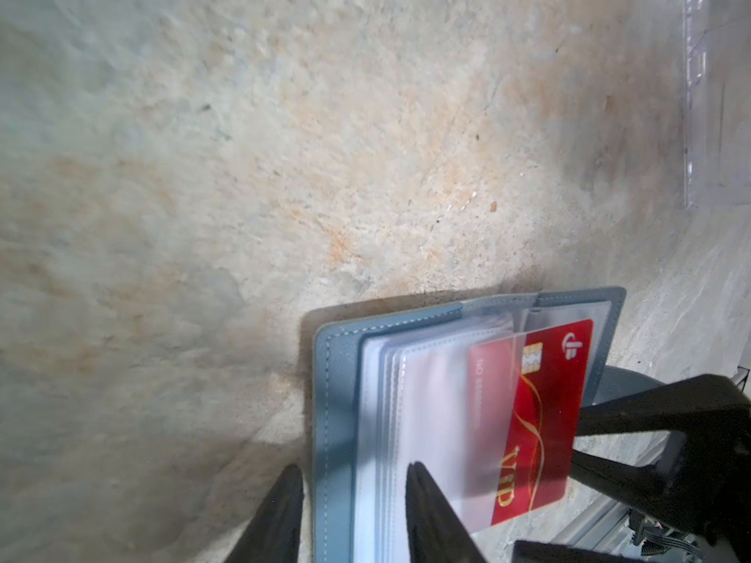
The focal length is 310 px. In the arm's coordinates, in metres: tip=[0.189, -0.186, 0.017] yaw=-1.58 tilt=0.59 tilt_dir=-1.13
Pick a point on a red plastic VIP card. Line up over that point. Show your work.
Red plastic VIP card: at (527, 370)
Where the gripper would land: (342, 472)
Offset right in the image ~ 0.070 m
Offset up in the image ~ 0.021 m
Image right, in the arm's axes = (cos(yaw), sin(yaw)) = (cos(-1.58), sin(-1.58)) = (-0.009, -1.000)
Image up, in the arm's axes = (-sin(yaw), cos(yaw)) = (1.000, -0.009)
Move = offset right * image right + offset up * image up = 0.070 * (-0.009, -1.000) + 0.021 * (1.000, -0.009) = (0.020, -0.070) m
New position = tip + move = (0.189, -0.186) + (0.020, -0.070) = (0.209, -0.256) m
Length of the move = sqrt(0.020**2 + (-0.070)**2) = 0.073 m
Already lined up (within 0.02 m)? 0.073 >= 0.02, so no
